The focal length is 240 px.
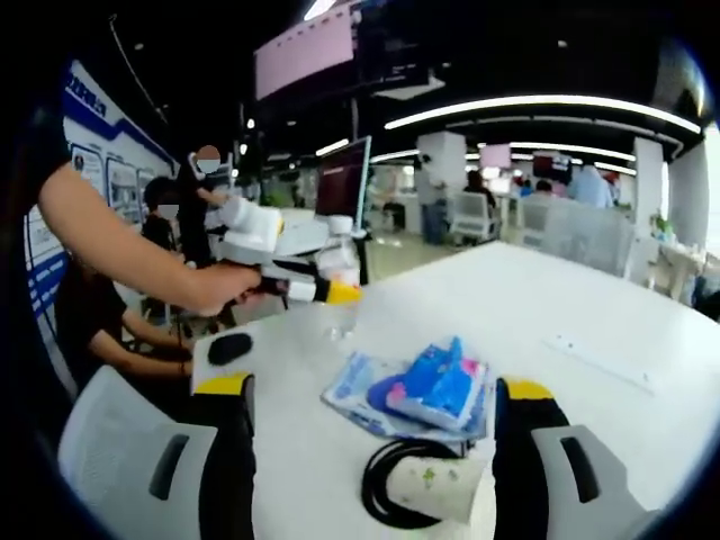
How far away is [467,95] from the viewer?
307.4 cm

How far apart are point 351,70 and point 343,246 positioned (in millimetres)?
496

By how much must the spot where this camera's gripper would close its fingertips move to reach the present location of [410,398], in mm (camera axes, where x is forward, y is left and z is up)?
(109, -32, -84)

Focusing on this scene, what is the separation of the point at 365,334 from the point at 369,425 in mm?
207

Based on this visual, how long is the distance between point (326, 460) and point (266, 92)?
93.0cm

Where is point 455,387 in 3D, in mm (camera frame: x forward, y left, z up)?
(259, -105, -142)

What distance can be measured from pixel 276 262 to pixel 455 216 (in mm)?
2904

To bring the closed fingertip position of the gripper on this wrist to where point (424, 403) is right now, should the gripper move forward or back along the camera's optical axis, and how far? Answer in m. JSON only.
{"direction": "forward", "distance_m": 0.100}

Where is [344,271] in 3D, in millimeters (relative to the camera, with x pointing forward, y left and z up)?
(307, 34, 2)

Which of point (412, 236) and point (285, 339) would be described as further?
point (412, 236)

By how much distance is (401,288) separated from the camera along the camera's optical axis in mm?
614

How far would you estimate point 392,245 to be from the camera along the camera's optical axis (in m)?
3.988

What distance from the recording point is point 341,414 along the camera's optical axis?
10.63 inches

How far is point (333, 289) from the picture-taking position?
0.287 m

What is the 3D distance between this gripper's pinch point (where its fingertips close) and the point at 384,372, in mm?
222

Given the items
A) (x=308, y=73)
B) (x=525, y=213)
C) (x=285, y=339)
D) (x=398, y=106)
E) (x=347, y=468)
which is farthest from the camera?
(x=398, y=106)

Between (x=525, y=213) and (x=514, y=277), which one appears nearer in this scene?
(x=514, y=277)

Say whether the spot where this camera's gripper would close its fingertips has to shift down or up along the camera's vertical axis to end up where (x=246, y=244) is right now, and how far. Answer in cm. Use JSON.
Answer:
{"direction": "up", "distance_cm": 8.7}

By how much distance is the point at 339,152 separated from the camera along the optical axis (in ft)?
2.134

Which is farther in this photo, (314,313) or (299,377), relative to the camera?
(314,313)

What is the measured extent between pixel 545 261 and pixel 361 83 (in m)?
0.843

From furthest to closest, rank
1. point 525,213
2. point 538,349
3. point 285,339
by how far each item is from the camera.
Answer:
point 525,213 > point 285,339 > point 538,349

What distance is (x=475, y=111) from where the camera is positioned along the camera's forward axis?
162.95 inches

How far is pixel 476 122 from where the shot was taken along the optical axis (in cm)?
437.3

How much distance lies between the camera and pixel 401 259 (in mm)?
3300

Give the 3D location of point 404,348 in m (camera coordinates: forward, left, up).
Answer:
(0.395, -0.058, -0.129)

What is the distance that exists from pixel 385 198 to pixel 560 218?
3.902m
